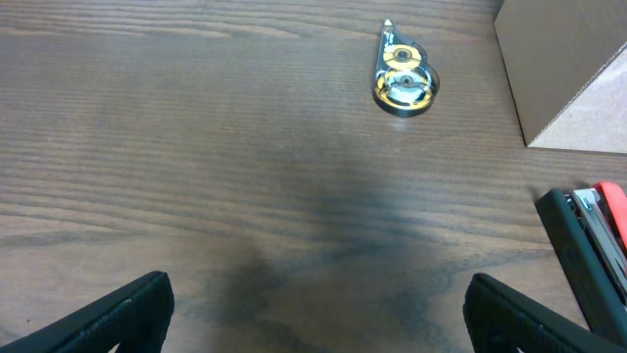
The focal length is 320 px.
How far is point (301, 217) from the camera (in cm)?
19.4
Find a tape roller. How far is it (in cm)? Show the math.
Pixel: (406, 84)
Edges: (376, 65), (436, 75)
Apparent size = √((436 − 376)² + (75 − 65)²) = 61 px
Physical size ≈ 4.5 cm
Depth = focal length × physical size ÷ apparent size = 320 × 4.5 ÷ 61 = 23.6 cm
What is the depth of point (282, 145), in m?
0.22
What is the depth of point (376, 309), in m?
0.17
